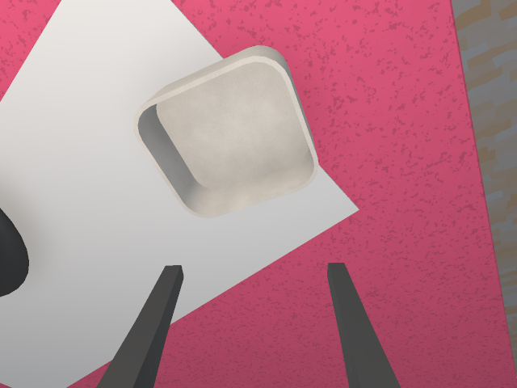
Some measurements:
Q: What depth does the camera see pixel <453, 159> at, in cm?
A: I'd estimate 26.5 cm.
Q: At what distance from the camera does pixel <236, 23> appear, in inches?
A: I'd estimate 8.5 in.
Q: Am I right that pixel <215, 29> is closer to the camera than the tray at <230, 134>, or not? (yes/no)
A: yes
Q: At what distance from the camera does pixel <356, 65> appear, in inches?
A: Approximately 9.0 in.
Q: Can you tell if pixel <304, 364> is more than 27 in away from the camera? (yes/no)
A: no
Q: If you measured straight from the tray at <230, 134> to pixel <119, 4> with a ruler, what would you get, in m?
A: Roughly 0.117 m in a straight line.
